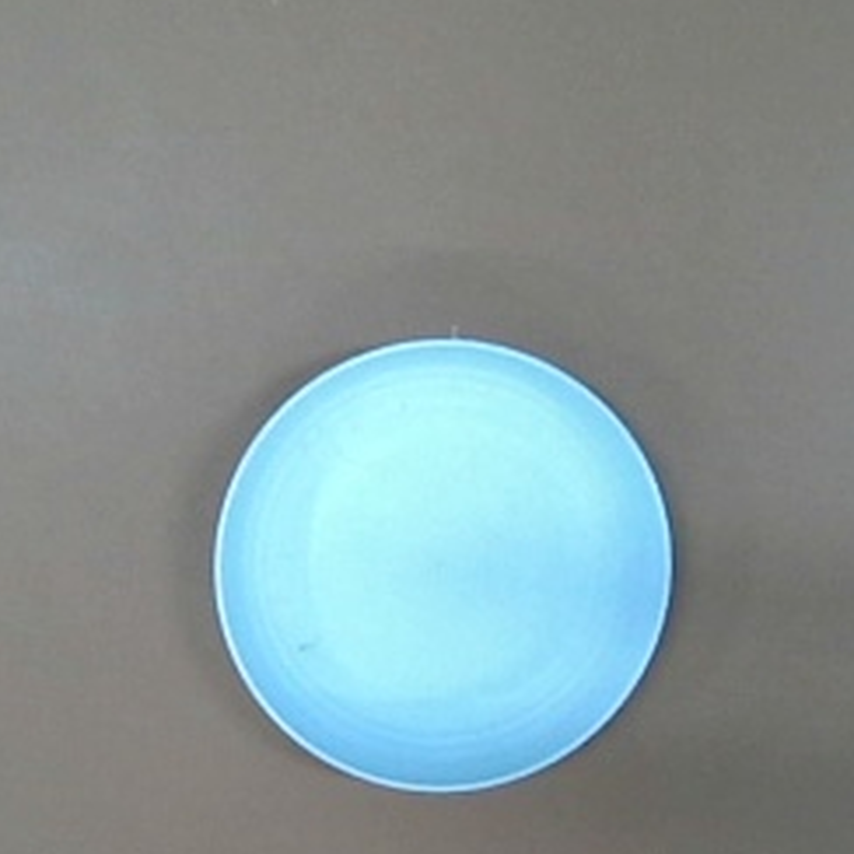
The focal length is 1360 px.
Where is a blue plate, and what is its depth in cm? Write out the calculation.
Pixel: (446, 565)
Opposite edges: (215, 567), (673, 567)
Apparent size = 673 - 215 = 458 px
Actual size: about 20.1 cm
Distance = focal length * actual size / apparent size = 1360 * 20.1 / 458 = 59.7 cm
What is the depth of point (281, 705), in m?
0.609
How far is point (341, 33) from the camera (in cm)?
58.6
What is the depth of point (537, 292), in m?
0.600
